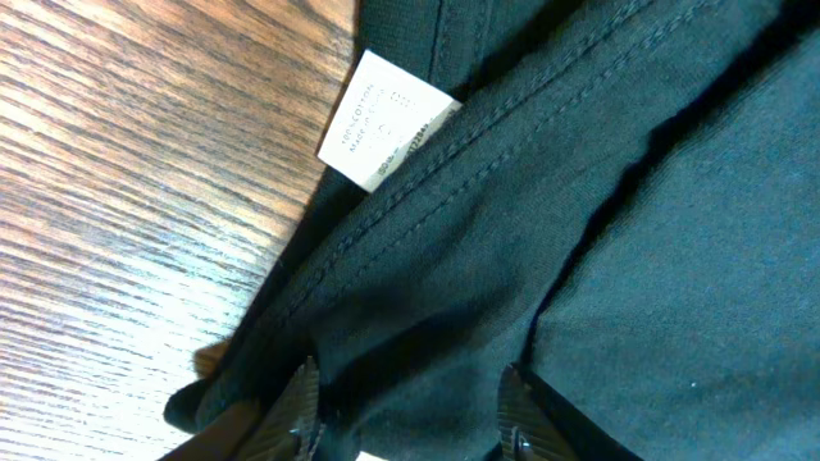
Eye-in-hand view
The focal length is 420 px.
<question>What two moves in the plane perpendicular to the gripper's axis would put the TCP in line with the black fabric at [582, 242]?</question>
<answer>47 mm to the right and 20 mm up</answer>
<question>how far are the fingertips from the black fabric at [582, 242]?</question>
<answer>59 mm</answer>
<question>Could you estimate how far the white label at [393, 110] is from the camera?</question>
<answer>92 mm</answer>
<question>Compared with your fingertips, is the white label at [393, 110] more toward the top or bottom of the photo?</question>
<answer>top</answer>
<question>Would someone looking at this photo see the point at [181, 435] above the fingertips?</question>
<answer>no</answer>
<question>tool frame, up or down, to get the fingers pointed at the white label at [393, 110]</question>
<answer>up</answer>
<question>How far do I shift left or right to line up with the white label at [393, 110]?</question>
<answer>3 mm to the left</answer>
